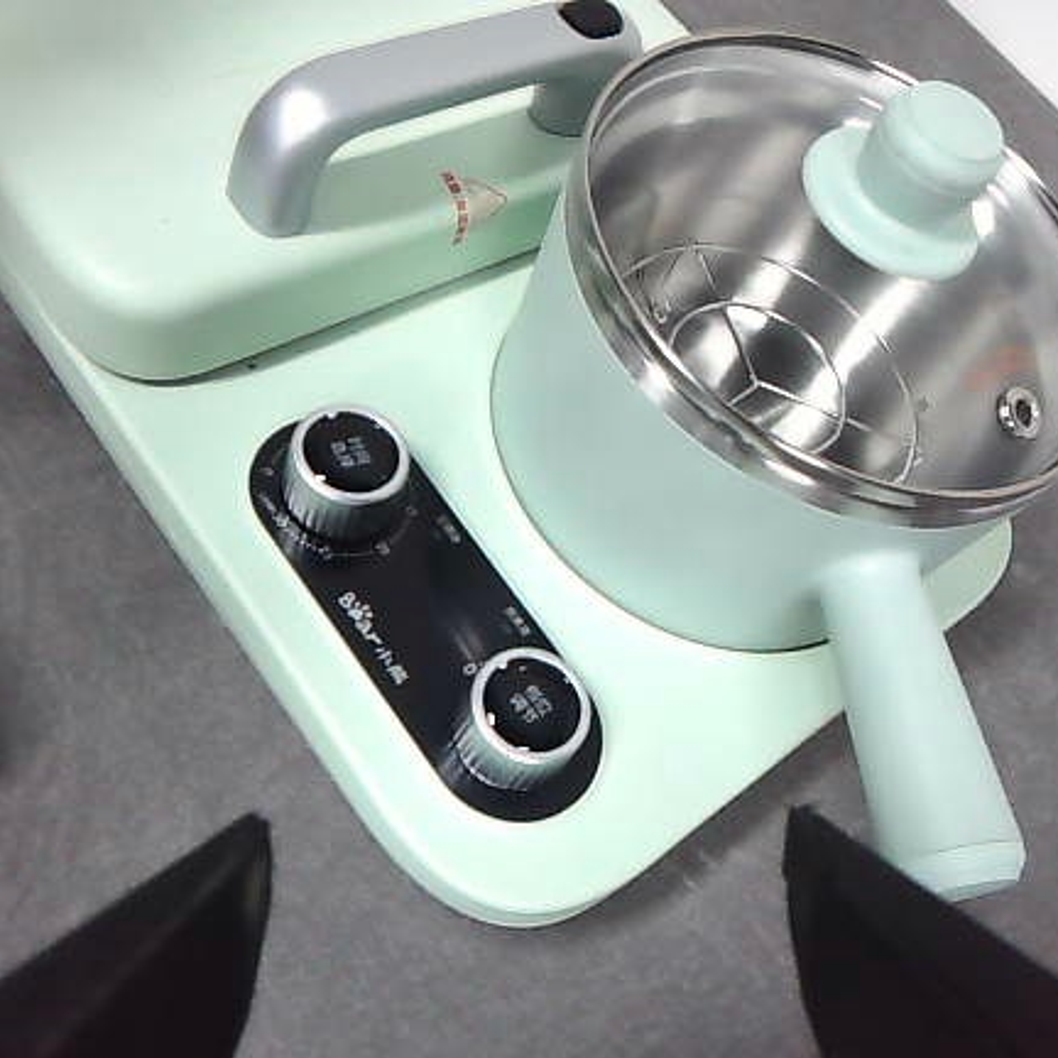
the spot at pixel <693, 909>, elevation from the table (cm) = 0
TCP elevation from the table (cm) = 21
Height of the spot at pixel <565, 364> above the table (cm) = 11
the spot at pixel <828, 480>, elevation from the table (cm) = 14
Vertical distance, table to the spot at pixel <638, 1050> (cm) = 0
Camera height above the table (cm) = 33
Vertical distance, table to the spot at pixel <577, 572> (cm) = 6
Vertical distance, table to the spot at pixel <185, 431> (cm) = 6
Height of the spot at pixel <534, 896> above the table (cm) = 5
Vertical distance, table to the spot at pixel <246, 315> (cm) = 8
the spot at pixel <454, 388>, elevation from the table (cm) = 6
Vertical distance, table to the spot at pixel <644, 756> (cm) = 5
